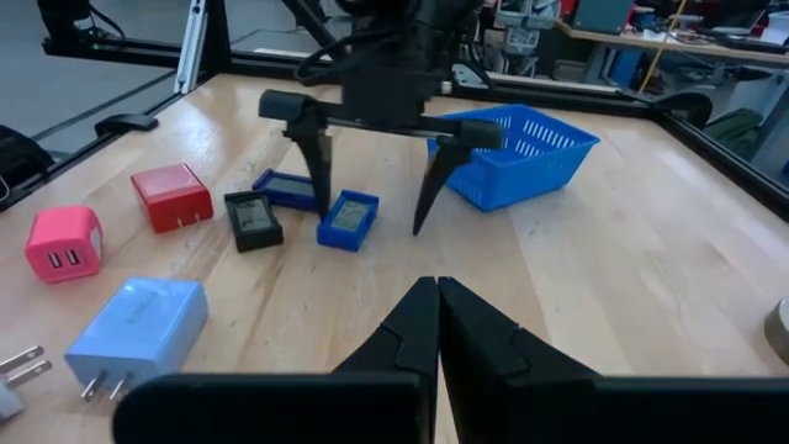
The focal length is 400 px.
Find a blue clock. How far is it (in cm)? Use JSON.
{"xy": [349, 221], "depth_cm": 32.3}
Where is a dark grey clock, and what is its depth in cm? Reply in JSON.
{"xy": [252, 221], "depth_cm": 30.9}
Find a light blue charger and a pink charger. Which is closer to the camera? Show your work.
Light blue charger: at (136, 323), depth ~ 20.3 cm
Pink charger: at (64, 242), depth ~ 24.6 cm
Comparison: 20.3 < 24.6
Closer: light blue charger
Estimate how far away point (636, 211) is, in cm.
40.5
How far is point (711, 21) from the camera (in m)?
2.59
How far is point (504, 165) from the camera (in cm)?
33.8
